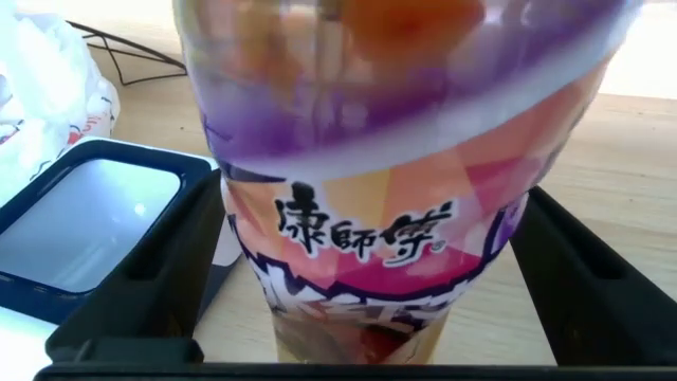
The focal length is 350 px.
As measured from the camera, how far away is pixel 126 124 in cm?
34.4

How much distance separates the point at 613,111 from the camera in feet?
1.08

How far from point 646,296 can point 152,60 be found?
52.4 centimetres

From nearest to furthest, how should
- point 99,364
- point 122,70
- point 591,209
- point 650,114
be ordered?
point 99,364, point 591,209, point 650,114, point 122,70

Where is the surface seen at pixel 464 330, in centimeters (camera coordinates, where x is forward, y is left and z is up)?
(18.0, -6.7, -7.4)

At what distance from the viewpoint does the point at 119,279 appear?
73mm

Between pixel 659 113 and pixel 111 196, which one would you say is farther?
pixel 659 113

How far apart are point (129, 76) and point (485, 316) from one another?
46.1 centimetres

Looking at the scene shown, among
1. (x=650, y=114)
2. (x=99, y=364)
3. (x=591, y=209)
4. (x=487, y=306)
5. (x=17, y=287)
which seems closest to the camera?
(x=99, y=364)

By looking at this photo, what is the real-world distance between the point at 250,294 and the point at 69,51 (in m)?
0.26

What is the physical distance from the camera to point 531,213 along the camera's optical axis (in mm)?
98

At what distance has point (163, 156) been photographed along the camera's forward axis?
0.18m

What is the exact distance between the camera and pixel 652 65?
0.33m

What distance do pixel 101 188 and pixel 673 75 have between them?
1.562ft

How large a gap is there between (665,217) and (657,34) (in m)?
0.18

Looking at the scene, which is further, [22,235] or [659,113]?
[659,113]

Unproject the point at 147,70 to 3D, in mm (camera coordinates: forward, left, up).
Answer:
(434, 241, 151)

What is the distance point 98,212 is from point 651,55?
0.46 metres

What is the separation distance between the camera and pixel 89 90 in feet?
0.92

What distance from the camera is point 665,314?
0.216 ft

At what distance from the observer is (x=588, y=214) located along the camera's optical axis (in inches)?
9.45

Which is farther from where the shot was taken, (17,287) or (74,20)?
(74,20)

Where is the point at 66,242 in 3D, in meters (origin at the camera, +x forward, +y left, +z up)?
(0.149, 0.118, -0.023)
